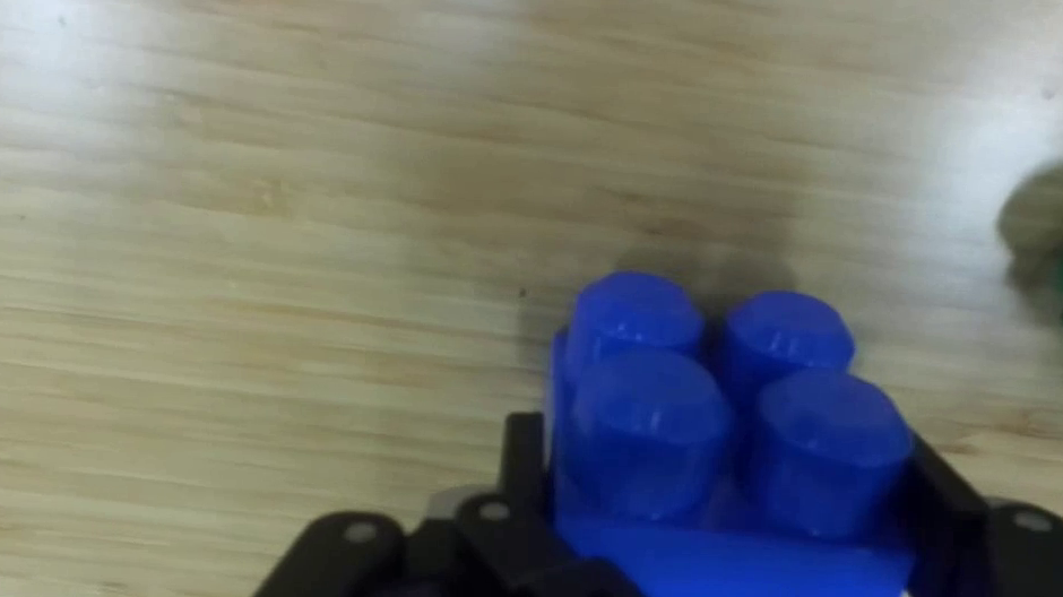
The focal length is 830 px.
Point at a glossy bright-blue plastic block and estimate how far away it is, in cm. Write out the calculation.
Location: (793, 564)
Edges: (552, 451), (904, 466)
Apparent span = √((904 − 552)² + (466 − 451)²) = 352 px
Actual span ≈ 5.8 cm
Depth = focal length × actual span ÷ apparent span = 830 × 5.8 ÷ 352 = 13.7 cm
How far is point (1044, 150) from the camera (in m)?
0.17
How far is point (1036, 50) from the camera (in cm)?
15.9
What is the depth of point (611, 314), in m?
0.16
